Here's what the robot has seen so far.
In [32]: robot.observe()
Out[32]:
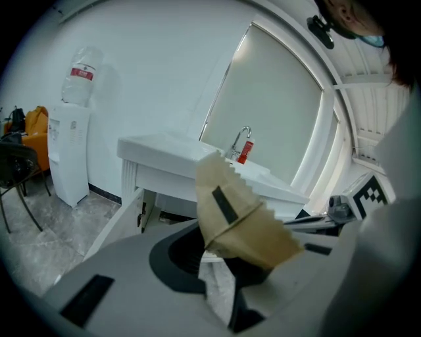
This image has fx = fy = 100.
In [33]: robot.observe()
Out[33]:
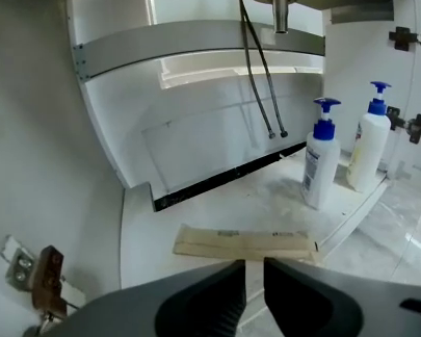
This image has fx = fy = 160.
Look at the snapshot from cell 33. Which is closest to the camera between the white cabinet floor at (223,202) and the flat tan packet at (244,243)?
flat tan packet

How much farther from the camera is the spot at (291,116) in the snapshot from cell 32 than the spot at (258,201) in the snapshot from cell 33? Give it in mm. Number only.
683

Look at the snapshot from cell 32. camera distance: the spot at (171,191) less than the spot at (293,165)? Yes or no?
Yes

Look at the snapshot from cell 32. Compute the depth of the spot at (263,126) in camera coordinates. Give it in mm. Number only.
925

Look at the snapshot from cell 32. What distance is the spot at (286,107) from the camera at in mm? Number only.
900

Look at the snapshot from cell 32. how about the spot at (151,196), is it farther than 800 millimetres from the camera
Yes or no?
No

